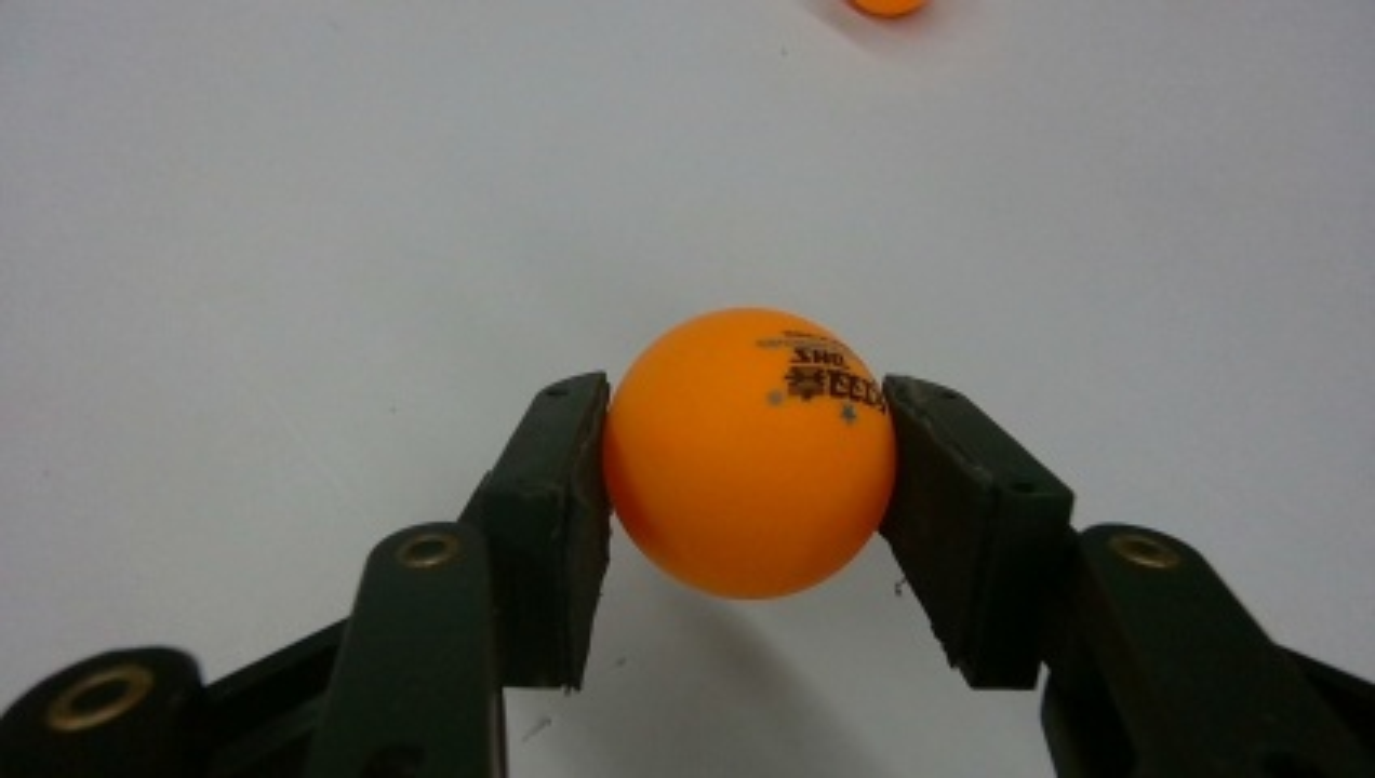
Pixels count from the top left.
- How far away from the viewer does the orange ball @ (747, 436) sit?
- That's 7.6cm.
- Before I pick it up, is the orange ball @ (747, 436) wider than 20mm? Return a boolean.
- True
